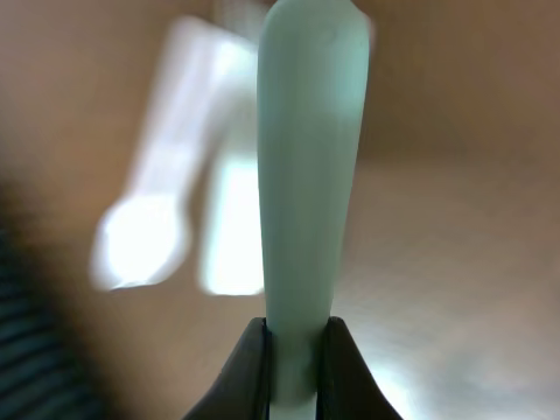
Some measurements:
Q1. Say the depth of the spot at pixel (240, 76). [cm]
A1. 22.5 centimeters

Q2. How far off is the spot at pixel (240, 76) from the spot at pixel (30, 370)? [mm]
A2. 202 millimeters

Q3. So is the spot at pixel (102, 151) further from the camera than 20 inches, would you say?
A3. no

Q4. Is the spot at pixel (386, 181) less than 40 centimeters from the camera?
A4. yes

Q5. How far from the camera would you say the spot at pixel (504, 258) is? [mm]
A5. 194 millimeters

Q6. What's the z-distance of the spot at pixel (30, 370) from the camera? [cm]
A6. 20.9 centimeters

